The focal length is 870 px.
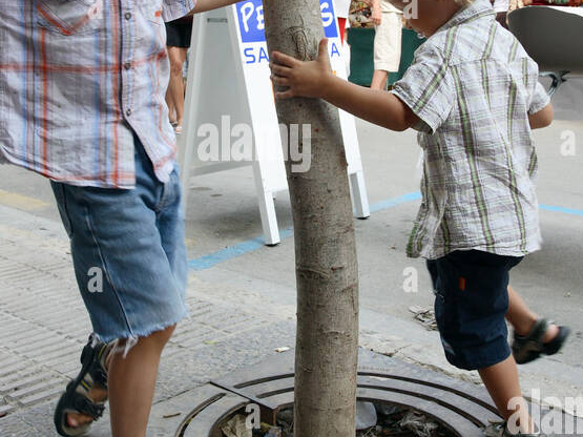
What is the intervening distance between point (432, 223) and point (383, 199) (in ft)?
12.5

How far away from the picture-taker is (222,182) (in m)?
6.82

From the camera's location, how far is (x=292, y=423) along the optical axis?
2690mm

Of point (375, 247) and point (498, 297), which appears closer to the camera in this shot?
point (498, 297)

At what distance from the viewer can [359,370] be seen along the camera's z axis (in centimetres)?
302

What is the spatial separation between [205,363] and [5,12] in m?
1.57

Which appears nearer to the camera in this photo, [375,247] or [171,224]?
[171,224]

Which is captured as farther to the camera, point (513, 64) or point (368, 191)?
point (368, 191)

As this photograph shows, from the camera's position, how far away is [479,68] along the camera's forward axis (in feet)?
7.76

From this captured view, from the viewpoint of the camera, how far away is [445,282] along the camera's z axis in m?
2.47

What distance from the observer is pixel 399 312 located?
3.91 m

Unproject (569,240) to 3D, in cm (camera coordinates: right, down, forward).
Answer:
(163, 12, 517)

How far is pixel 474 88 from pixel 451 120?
0.34 feet

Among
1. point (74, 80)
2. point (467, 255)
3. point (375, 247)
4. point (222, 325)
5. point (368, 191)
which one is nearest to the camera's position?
point (74, 80)

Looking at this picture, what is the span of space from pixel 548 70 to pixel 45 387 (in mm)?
2771

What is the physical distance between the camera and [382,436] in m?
2.77

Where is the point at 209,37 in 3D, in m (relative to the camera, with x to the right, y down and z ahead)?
(-0.49, -1.09, 5.15)

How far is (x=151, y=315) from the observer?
2.02 m

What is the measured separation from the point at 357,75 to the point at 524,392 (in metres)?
9.91

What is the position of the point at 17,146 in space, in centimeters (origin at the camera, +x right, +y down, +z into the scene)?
(-62, -16, 193)

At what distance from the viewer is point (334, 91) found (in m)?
2.12

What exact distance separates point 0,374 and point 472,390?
1615mm

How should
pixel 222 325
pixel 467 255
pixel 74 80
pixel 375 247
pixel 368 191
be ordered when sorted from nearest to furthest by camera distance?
pixel 74 80
pixel 467 255
pixel 222 325
pixel 375 247
pixel 368 191
